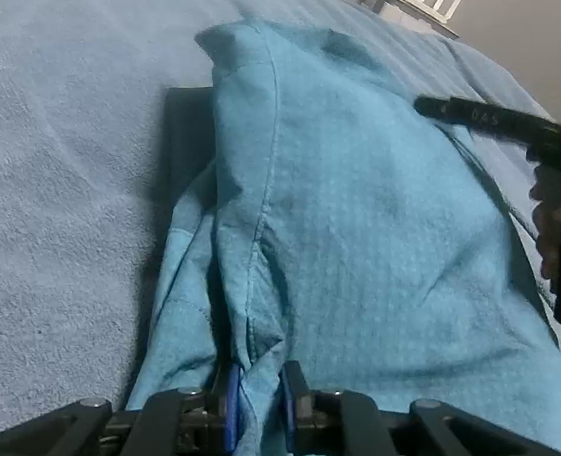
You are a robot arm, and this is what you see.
Input: Find the depth of the spot at pixel (87, 158). Report lengths in centimeters.
Output: 24.7 cm.
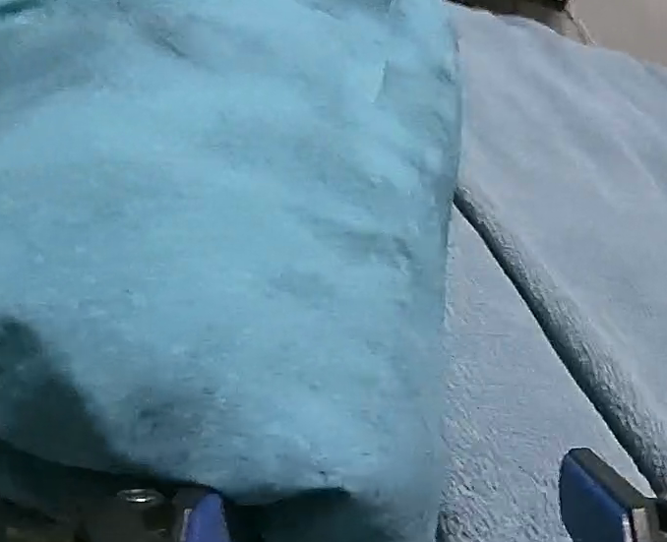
Input: Find the depth of the spot at pixel (520, 190). Report lengths in centimeters.
Output: 40.8 cm.
